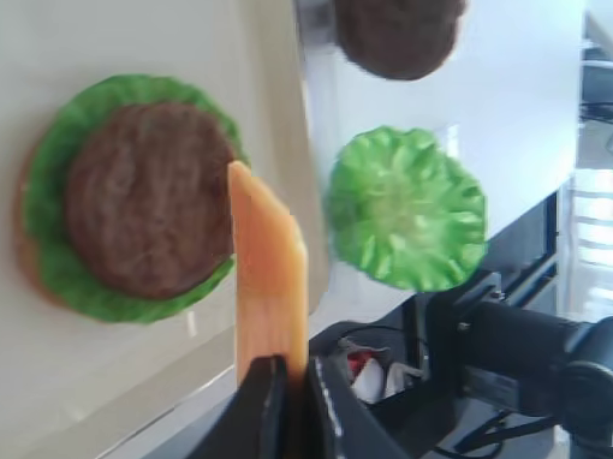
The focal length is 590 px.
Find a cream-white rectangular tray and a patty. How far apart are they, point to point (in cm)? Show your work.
Cream-white rectangular tray: at (23, 387), depth ~ 28.4 cm
Patty: at (147, 194), depth ~ 26.2 cm
Difference in the image plane ~ 11.1 cm
Depth difference = 28.4 - 26.2 = 2.2 cm
Total distance = sqrt(difference in the image plane**2 + depth difference**2) = sqrt(11.1**2 + 2.2**2) = 11.3 cm
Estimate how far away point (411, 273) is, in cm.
41.6
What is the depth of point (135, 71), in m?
0.292
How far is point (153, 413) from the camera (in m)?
0.317
